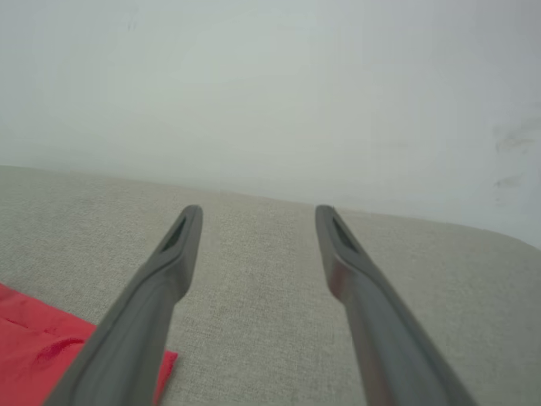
Weighing the spot at pixel (227, 343) against the spot at pixel (246, 39) for camera distance, the nearer is the spot at pixel (227, 343).
The spot at pixel (467, 314) has a depth from the camera of 29.7cm.
Of the spot at pixel (51, 312) and the spot at pixel (113, 332), the shallower in depth is the spot at pixel (113, 332).
Measured from the camera, the spot at pixel (271, 84) is 53.8cm away.
Looking through the camera, the spot at pixel (13, 118) is about 68.7cm away.
The estimated distance from the spot at pixel (227, 343) to the spot at pixel (246, 39) is 48.8cm.
Taking depth into account, the spot at pixel (271, 84) and the spot at pixel (51, 312) are 47.8cm apart.
